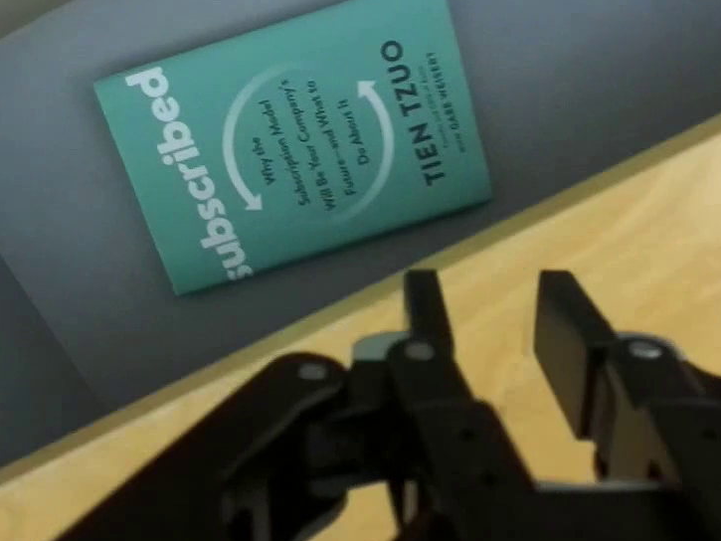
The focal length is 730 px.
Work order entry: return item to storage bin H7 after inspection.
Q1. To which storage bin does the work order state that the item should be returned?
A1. Bin H7.

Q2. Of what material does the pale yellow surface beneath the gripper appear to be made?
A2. It appears to be made of light-coloured wood.

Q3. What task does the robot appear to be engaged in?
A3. The gripper appears to be positioned near a book, possibly in order to pick it up or after having put it down.

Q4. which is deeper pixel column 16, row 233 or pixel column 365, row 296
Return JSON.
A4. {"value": "pixel column 16, row 233"}

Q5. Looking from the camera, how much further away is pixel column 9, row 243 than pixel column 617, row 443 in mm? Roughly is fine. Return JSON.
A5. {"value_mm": 344}

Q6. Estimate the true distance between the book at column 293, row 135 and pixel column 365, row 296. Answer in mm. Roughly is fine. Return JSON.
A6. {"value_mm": 161}

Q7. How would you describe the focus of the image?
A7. Somewhat soft and slightly blurry.

